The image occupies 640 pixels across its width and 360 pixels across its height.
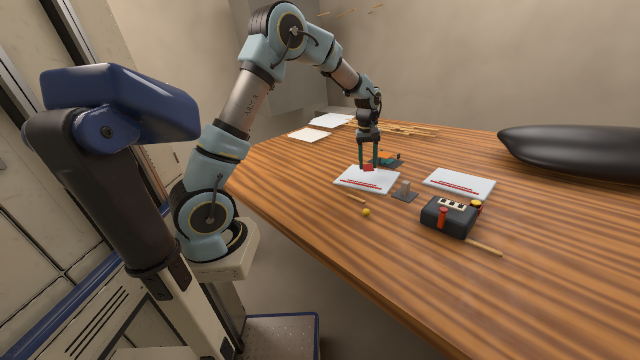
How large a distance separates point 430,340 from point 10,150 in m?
0.750

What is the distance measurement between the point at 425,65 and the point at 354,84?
1869 millimetres

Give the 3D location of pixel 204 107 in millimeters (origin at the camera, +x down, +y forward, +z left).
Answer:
(-671, 2103, 1069)

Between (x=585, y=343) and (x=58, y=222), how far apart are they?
89.7 cm

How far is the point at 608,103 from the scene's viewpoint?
1.440 m

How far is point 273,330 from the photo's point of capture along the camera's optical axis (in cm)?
101.7

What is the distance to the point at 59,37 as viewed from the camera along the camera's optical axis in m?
0.399

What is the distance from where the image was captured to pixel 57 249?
1.218 ft

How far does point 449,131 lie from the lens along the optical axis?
129.9cm

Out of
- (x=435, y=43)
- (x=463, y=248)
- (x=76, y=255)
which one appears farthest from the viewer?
(x=435, y=43)

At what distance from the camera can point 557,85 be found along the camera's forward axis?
156.4 cm

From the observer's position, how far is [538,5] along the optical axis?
1481 millimetres

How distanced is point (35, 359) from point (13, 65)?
15.69 inches

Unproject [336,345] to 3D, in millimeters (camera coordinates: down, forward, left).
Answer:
(787, 1081, -79)

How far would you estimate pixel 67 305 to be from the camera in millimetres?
338

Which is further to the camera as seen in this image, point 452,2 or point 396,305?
point 452,2

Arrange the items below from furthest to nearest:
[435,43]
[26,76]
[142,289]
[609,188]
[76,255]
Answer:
[435,43] > [609,188] > [142,289] > [76,255] > [26,76]

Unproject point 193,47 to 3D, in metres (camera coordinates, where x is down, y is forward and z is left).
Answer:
(-1.117, 1.915, 1.066)

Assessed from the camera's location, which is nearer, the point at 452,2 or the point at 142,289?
the point at 142,289

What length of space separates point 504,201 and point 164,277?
2.896 ft

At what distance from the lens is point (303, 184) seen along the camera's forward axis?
943mm

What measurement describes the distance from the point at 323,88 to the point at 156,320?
7.724 feet

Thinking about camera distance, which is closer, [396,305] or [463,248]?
[396,305]
